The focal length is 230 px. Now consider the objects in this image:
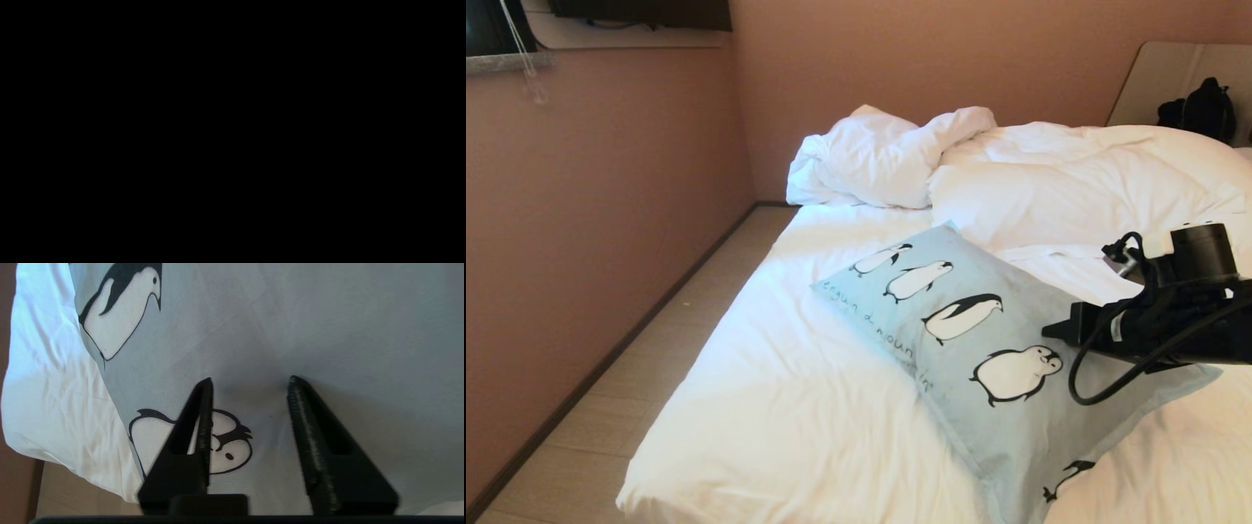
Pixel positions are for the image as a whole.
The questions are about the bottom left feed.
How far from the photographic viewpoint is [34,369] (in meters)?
0.420

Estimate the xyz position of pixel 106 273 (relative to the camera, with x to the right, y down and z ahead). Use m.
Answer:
(-0.097, -0.094, 0.178)

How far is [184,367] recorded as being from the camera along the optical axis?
5.43 inches

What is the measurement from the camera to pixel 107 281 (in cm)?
17.9

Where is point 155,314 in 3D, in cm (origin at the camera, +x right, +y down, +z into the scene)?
(-4.8, -5.0, 14.3)

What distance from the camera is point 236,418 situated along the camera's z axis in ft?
0.432

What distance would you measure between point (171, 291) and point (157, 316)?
1.8 centimetres

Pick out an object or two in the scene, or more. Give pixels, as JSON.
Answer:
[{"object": "blue fabric", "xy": [290, 317]}]

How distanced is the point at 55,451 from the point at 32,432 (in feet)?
0.218

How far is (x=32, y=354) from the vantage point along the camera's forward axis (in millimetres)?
424

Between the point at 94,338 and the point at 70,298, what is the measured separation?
0.875 feet

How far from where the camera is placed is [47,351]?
16.07 inches

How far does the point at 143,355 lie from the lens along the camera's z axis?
0.159 m

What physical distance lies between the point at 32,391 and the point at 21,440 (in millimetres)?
108

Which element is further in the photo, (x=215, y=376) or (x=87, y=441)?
(x=87, y=441)

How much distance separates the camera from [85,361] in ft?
1.225

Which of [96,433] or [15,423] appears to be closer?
[96,433]

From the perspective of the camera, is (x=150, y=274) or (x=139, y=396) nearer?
(x=150, y=274)
